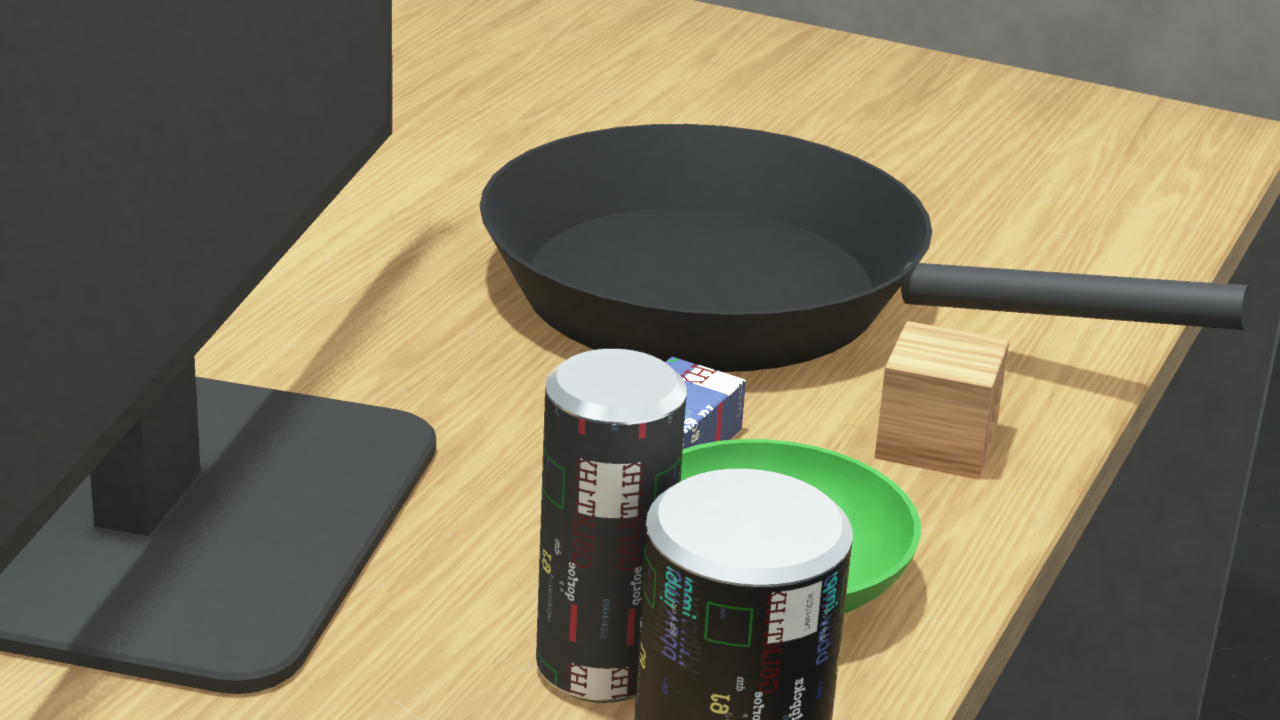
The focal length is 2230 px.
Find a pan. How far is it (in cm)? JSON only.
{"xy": [761, 250], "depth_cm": 124.0}
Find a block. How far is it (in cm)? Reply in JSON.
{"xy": [941, 399], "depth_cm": 103.0}
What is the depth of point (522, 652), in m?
0.905
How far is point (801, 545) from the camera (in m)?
0.783
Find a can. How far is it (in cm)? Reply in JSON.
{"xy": [601, 513], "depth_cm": 83.2}
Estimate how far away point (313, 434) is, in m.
1.029
